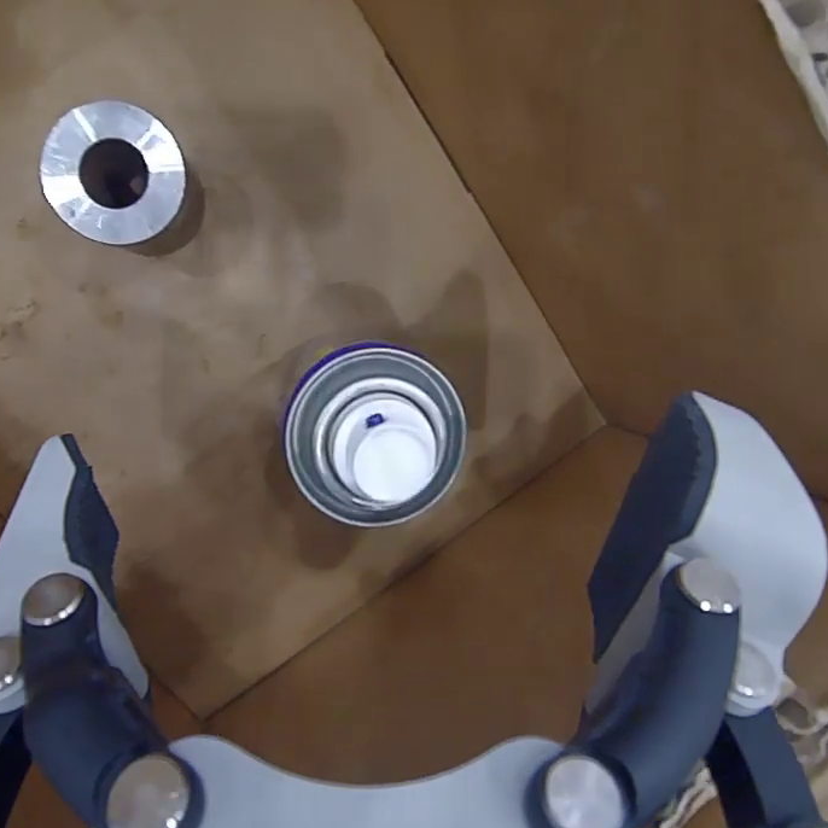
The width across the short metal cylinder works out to 0.04 m.
